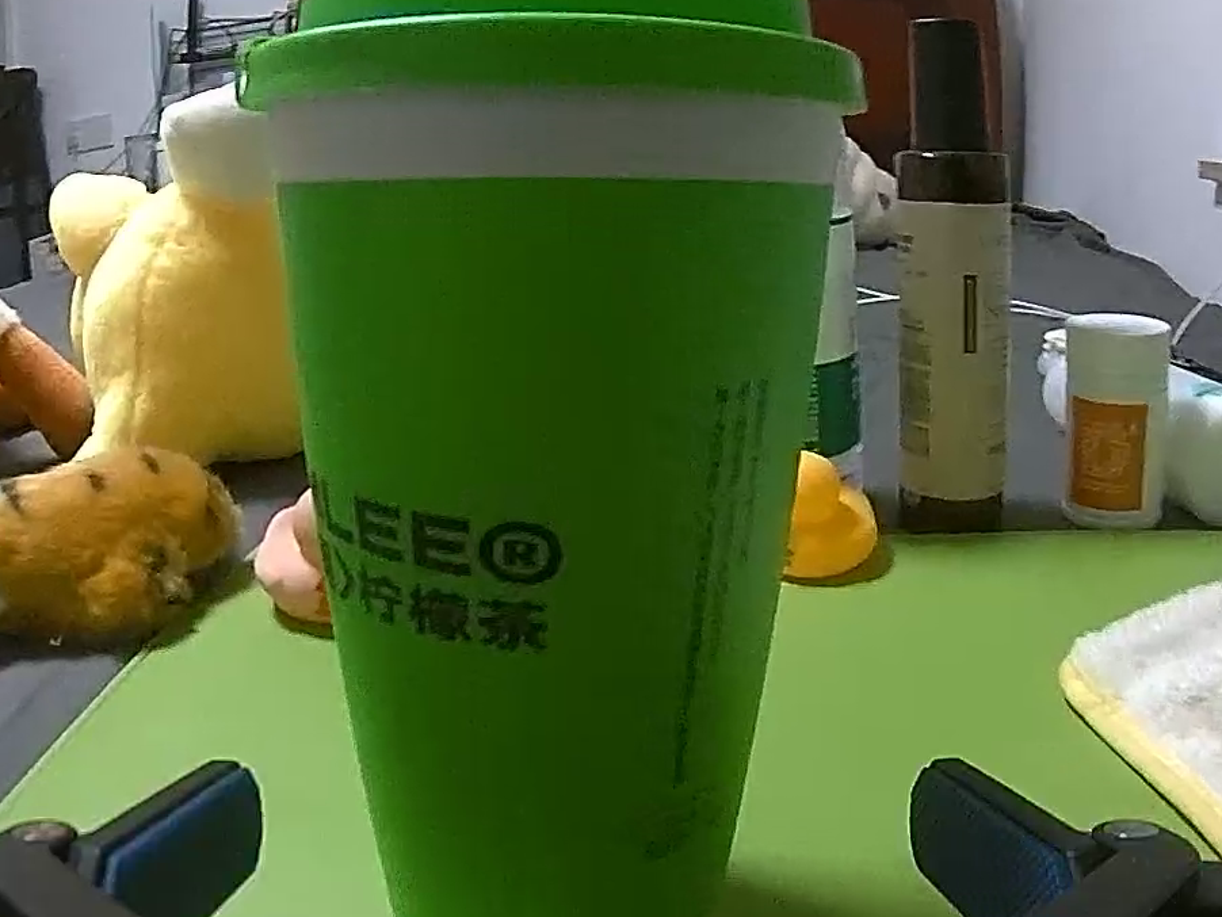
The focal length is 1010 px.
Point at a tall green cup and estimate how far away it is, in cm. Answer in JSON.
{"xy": [557, 461], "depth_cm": 11.6}
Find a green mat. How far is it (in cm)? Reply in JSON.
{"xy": [909, 677], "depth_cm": 27.5}
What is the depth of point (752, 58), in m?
0.101
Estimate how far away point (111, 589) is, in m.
0.280
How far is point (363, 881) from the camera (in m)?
0.197
